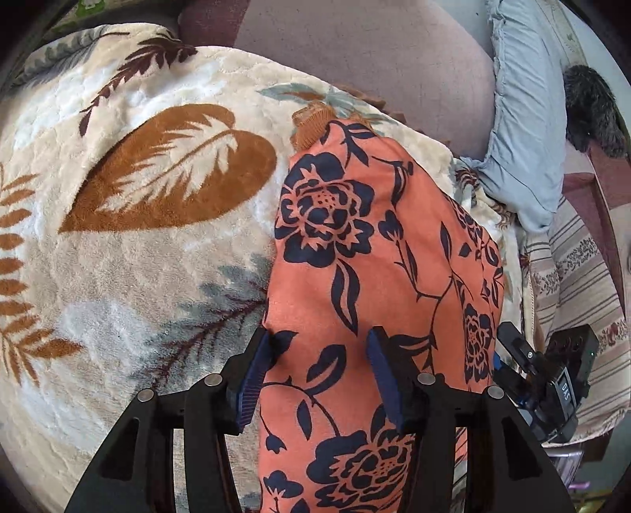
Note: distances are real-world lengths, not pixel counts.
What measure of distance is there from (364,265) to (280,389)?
0.247ft

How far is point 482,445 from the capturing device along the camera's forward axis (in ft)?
0.15

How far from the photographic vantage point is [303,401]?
0.338 ft

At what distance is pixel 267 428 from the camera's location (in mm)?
104

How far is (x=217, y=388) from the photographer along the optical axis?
2.82 inches

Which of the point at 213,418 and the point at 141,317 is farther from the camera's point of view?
the point at 141,317

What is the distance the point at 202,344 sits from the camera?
134 millimetres

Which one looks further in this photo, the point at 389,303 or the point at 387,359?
the point at 389,303

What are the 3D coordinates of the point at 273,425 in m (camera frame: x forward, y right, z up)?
(0.103, -0.022, -0.079)

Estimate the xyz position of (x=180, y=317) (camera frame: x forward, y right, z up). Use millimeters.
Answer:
(132, -84, -31)

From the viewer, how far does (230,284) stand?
5.90 inches

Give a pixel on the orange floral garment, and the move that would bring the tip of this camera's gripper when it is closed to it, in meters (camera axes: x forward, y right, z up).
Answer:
(375,253), offset (0.001, 0.032, 0.043)

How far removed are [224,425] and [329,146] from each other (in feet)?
0.52

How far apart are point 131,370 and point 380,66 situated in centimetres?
36.8

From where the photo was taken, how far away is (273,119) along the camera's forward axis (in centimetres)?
18.1

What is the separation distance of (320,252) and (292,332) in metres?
0.04

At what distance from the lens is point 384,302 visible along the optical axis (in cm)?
12.3

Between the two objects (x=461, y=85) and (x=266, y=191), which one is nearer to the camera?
(x=266, y=191)
